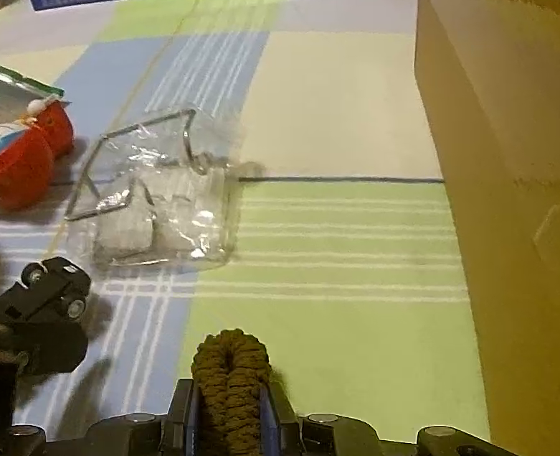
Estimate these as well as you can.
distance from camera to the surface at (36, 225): 25cm
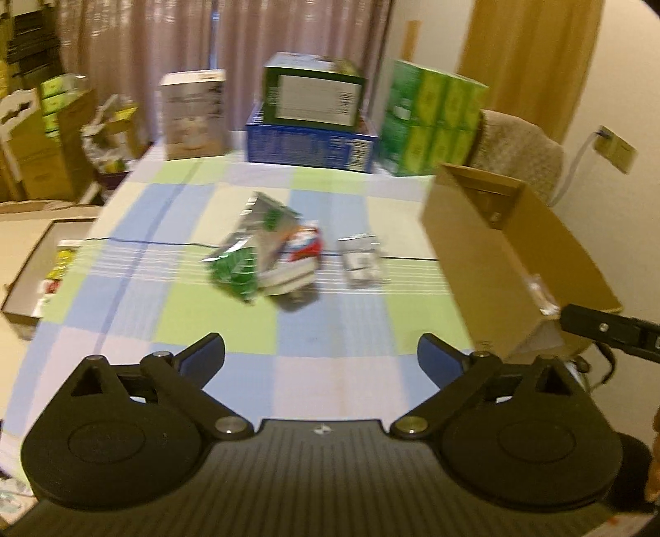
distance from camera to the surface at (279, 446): 5cm
